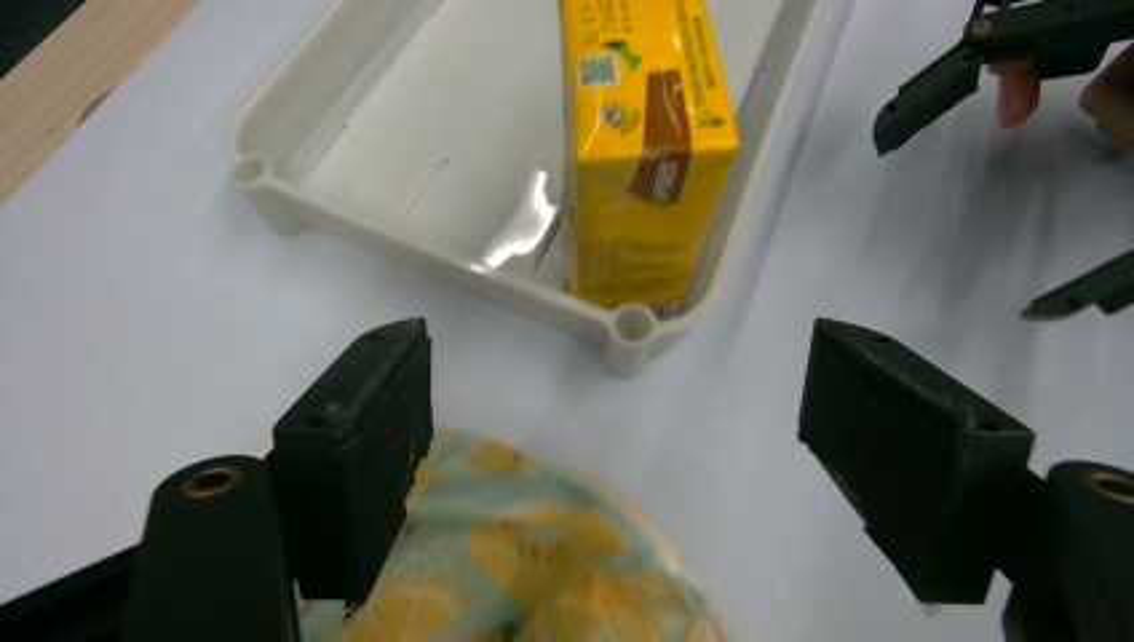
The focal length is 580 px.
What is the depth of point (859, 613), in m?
0.20
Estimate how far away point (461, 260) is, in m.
0.21
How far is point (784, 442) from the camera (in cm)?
21.9
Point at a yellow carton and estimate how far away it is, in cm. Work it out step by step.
Position in the image: (651, 127)
Edges: (567, 155), (732, 153)
Size in the image = √((732 − 567)² + (155 − 153)²) = 165 px
Physical size ≈ 4.2 cm
Depth = focal length × physical size / size in the image = 580 × 4.2 / 165 = 14.8 cm
